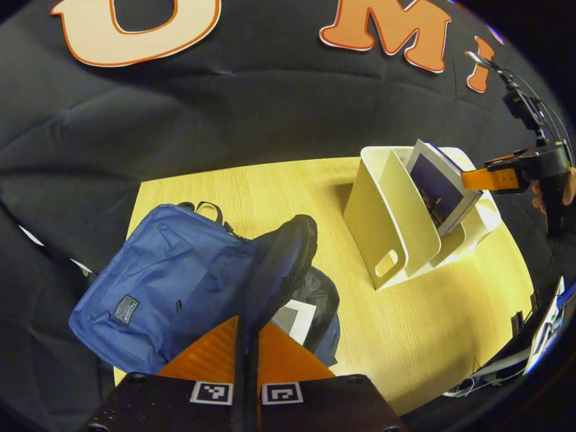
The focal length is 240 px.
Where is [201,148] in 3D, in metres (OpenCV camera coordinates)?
(-0.206, -0.193, 0.523)

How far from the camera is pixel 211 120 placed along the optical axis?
44.9cm

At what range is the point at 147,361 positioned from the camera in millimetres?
203

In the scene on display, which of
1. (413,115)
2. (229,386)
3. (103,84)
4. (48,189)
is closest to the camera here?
(229,386)

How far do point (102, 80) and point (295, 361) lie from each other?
52.2 cm

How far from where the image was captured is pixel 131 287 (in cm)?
26.8

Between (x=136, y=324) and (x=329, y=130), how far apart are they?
2.039 ft

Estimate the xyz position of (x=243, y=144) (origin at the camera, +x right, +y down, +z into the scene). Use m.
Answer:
(-0.105, -0.203, 0.549)

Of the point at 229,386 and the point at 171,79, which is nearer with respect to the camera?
the point at 229,386

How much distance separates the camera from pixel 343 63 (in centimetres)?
37.3

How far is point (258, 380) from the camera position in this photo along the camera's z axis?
70 millimetres

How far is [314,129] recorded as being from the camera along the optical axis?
0.552 metres

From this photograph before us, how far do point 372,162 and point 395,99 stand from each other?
247mm

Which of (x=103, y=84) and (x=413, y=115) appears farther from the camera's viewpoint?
(x=413, y=115)

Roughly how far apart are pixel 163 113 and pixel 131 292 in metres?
0.398

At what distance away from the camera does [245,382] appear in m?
0.069

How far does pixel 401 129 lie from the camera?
0.618 meters

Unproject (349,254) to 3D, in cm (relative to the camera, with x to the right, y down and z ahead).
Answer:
(13.6, 9.2, 48.7)

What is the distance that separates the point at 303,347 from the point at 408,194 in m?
0.422

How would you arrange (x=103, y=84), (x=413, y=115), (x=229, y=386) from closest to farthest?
(x=229, y=386) → (x=103, y=84) → (x=413, y=115)

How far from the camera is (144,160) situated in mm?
489

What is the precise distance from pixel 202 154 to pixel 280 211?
0.257 metres
